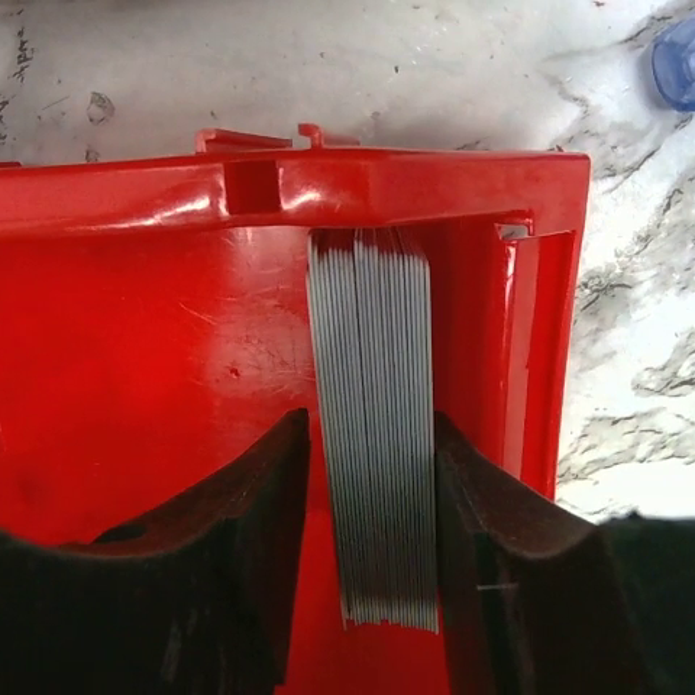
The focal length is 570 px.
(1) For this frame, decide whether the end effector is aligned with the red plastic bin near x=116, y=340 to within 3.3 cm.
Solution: No.
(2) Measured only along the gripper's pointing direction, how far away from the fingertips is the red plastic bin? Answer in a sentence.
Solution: For the fingertips to be even with the red plastic bin, the arm must advance 2.9 cm.
